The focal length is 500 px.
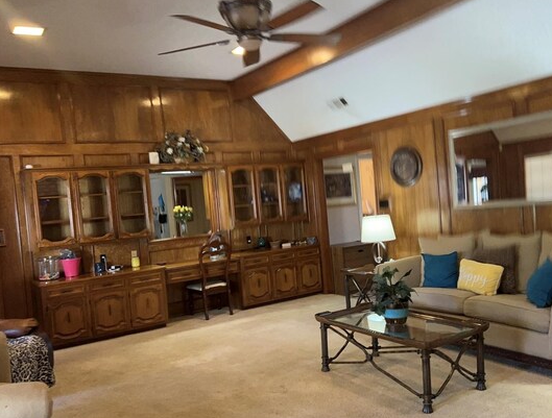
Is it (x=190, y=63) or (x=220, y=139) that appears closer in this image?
(x=190, y=63)

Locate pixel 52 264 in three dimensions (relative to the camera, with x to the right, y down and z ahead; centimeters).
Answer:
(-248, 61, 555)

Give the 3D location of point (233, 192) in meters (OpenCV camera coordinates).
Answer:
(-0.58, -0.23, 6.79)

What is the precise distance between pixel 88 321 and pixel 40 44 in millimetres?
2854

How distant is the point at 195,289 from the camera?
6137 mm

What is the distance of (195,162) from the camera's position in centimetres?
655

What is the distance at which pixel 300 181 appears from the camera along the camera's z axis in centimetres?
735

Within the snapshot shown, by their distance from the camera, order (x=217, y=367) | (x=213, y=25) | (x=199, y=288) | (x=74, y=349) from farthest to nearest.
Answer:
1. (x=199, y=288)
2. (x=74, y=349)
3. (x=217, y=367)
4. (x=213, y=25)

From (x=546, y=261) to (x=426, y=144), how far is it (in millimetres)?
2145

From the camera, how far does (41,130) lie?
5668 millimetres

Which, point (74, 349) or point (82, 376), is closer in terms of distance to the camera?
point (82, 376)

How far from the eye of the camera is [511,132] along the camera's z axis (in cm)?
474

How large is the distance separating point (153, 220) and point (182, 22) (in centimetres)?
265

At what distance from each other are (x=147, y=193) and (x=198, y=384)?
2857 mm

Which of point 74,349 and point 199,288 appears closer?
point 74,349

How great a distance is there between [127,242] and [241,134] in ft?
7.16

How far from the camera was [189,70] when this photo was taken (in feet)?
20.3

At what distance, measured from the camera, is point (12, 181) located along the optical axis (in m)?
5.49

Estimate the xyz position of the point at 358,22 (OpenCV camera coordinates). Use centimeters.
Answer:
(76, -172, 460)

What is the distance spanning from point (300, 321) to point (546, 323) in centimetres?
274

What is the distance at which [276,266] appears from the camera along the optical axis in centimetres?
676

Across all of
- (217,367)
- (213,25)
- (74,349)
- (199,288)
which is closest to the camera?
(213,25)

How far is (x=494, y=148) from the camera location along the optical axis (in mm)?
4913
